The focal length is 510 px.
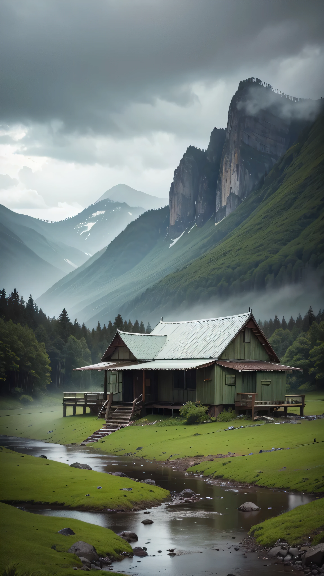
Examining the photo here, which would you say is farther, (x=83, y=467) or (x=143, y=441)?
(x=143, y=441)

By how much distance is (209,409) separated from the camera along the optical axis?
4550 cm

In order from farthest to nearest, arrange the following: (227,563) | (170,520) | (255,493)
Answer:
(255,493) > (170,520) > (227,563)

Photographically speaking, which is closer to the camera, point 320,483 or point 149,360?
point 320,483

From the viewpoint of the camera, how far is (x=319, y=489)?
22062mm

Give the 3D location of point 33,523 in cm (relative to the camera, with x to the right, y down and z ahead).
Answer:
(-406, 743, 1614)

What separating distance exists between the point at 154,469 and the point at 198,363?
15.8m

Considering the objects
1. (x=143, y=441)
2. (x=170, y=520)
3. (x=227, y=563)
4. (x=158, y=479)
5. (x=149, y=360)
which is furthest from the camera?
(x=149, y=360)

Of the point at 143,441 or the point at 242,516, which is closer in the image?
the point at 242,516

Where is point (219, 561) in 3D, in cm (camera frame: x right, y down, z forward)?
(169, 802, 1499)

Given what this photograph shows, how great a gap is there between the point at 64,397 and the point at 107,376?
6260 mm

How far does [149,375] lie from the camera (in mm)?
52344

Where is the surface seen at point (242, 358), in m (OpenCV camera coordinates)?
(7.80, 6.88, 49.50)

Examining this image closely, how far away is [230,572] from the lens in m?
14.0

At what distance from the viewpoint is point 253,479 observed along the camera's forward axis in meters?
26.1

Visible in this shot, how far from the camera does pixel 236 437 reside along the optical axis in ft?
117

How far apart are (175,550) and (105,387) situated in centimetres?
4158

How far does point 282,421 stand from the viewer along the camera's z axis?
41.2 metres

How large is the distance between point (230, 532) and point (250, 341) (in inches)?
1315

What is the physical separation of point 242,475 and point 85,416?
34203 mm

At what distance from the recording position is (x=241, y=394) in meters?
45.2

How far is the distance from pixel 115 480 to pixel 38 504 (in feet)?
16.7

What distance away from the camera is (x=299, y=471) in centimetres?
2488
